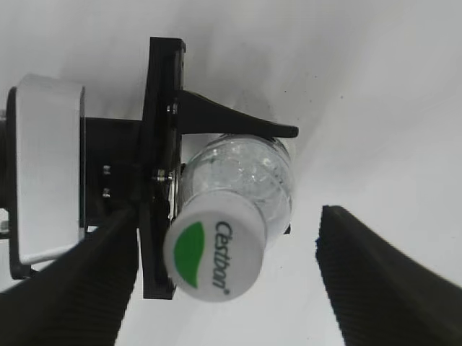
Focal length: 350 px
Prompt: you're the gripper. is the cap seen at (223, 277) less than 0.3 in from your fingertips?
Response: no

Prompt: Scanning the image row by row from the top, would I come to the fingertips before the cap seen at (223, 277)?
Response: yes

